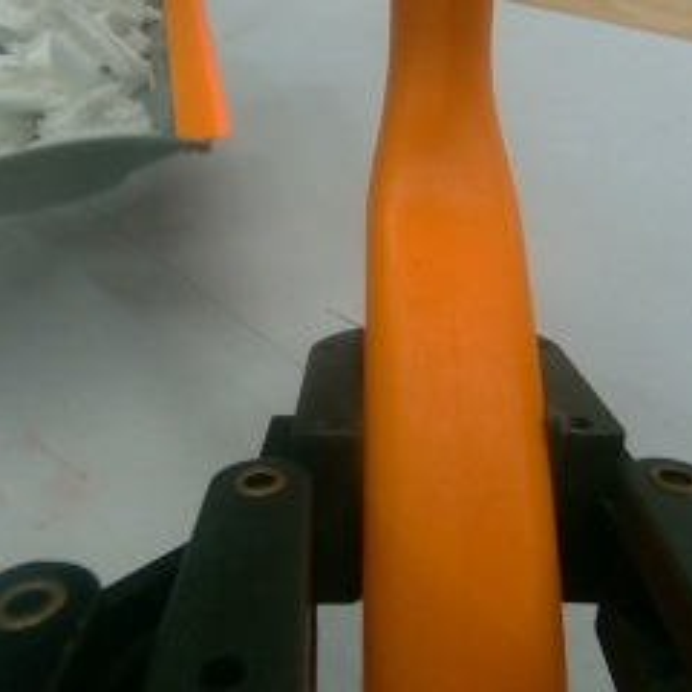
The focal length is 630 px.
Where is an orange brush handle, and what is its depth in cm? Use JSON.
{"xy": [462, 595], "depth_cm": 7.1}
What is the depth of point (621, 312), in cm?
24.2
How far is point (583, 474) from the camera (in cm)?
7.9
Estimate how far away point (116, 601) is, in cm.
6.4
